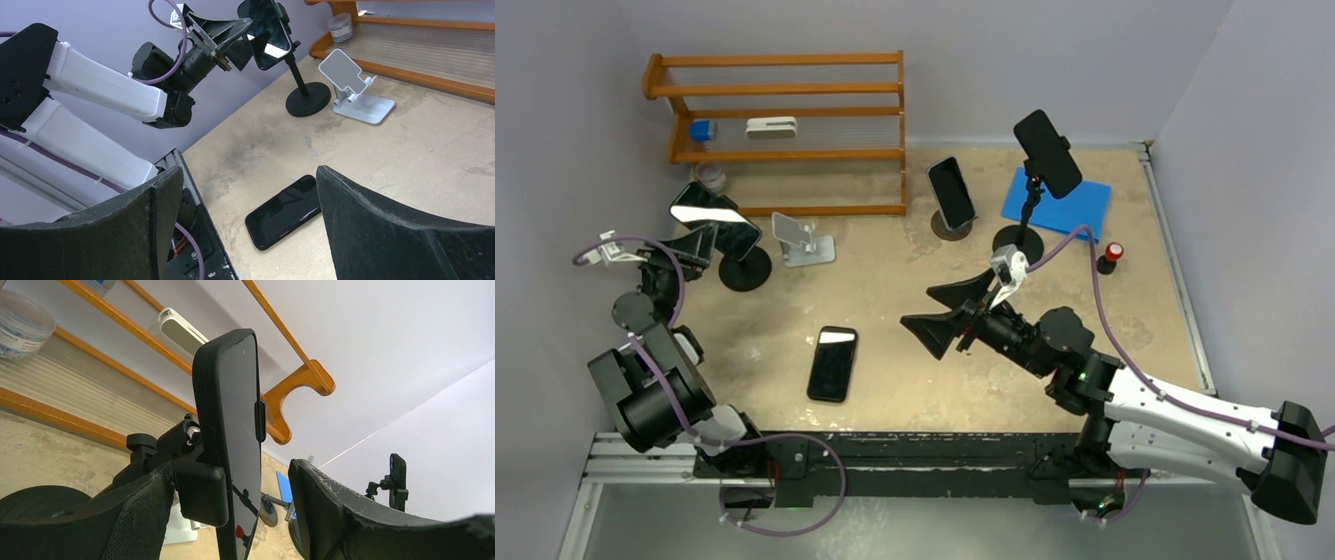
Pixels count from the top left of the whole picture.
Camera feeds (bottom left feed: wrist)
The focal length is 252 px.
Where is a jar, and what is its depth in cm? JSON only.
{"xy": [20, 323], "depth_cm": 27.9}
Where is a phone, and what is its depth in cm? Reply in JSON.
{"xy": [230, 426], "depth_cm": 11.9}
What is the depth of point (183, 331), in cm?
35.9
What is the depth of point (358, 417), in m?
0.933
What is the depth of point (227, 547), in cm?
14.5
